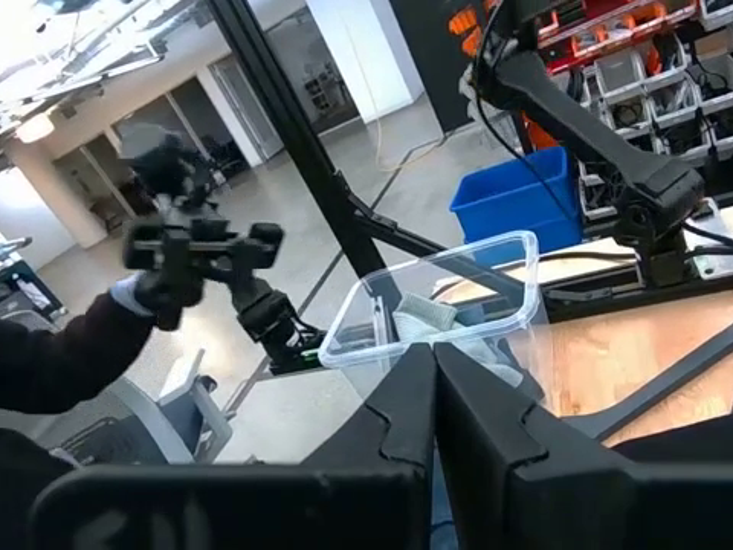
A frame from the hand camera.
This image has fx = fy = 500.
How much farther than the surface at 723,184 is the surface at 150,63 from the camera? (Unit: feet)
10.1 ft
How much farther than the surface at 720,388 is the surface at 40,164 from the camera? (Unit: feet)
15.0 ft
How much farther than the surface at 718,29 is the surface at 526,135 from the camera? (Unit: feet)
2.6 ft
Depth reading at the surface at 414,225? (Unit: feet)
11.0 ft
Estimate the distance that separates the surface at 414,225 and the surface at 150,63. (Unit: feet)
11.8 ft
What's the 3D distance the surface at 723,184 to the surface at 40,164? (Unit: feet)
18.8 ft
